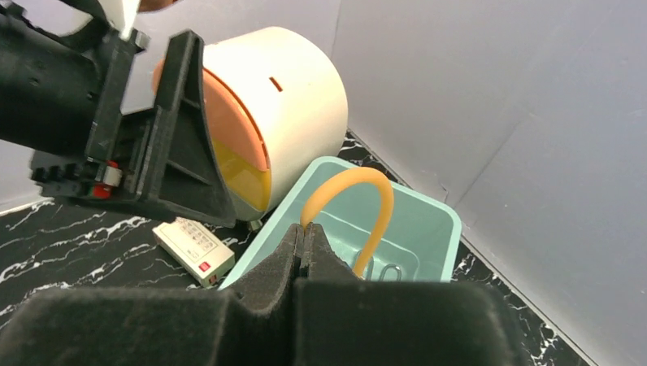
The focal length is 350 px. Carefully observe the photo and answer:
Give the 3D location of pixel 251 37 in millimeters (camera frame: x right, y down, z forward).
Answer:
(-96, -194, 473)

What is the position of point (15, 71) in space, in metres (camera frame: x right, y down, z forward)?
(-0.136, -0.049, 0.155)

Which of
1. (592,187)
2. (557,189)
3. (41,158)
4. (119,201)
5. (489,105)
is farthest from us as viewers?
(489,105)

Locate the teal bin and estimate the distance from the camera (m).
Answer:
(445,227), 0.464 m

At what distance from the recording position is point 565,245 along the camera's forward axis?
50.4 centimetres

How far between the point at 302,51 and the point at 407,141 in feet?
0.99

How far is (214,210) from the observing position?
226mm

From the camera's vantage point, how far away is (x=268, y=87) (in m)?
0.42

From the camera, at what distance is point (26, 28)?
163mm

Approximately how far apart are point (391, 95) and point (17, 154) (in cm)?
62.7

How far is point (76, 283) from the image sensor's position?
1.525ft

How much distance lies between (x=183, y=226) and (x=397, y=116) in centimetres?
43.4

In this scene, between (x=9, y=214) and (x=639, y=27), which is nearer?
(x=639, y=27)

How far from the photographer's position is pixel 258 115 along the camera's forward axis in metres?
0.40

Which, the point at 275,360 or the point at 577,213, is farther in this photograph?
the point at 577,213

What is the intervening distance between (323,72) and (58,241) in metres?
0.45

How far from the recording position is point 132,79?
1.836ft

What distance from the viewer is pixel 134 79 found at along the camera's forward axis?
56.2 cm
